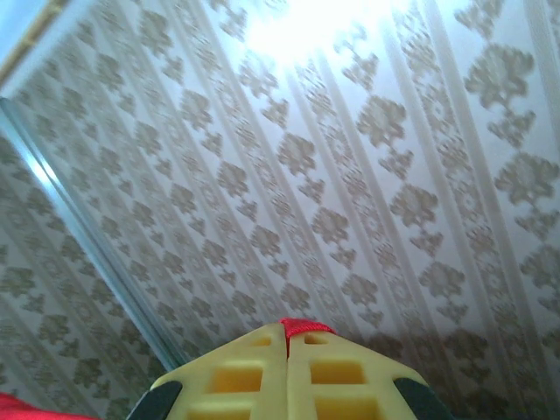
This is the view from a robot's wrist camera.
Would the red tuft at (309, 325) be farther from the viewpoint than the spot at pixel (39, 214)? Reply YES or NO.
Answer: NO.
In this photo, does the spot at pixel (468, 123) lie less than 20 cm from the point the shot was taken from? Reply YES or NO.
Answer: NO.
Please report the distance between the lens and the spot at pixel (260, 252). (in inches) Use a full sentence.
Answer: Looking through the camera, the spot at pixel (260, 252) is about 26.6 in away.
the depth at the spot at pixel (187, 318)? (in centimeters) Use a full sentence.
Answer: The range from the camera to the spot at pixel (187, 318) is 89.5 cm.
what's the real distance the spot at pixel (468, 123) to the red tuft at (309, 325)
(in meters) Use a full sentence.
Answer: The red tuft at (309, 325) lies at a distance from the spot at pixel (468, 123) of about 0.428 m.
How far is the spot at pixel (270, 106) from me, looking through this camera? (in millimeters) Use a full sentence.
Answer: Measured from the camera, the spot at pixel (270, 106) is 524 mm away.
